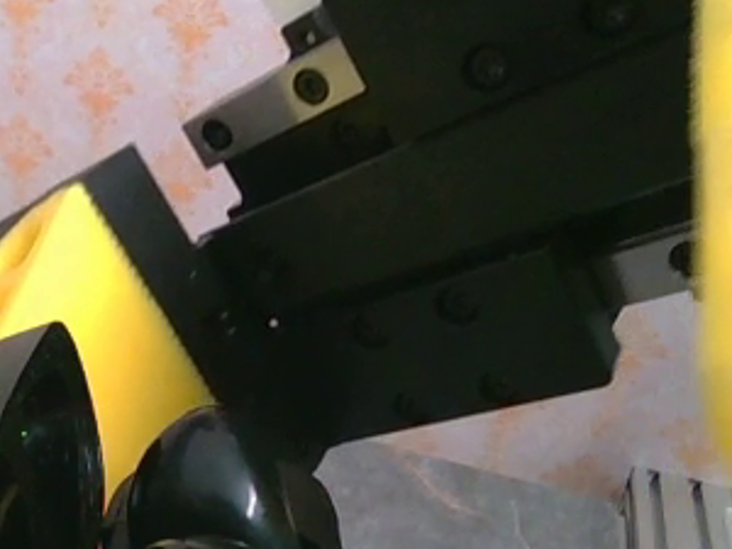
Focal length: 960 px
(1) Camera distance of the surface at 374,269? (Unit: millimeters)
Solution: 152 mm or so.
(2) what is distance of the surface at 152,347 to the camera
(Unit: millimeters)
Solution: The surface at 152,347 sits about 136 mm away.
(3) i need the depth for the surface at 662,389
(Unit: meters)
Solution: Maybe 0.738 m.
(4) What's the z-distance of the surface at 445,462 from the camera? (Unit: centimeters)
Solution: Its depth is about 72.5 cm.
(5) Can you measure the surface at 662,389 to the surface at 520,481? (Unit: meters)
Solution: They're about 0.124 m apart.
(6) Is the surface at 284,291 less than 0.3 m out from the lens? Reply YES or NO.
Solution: YES.
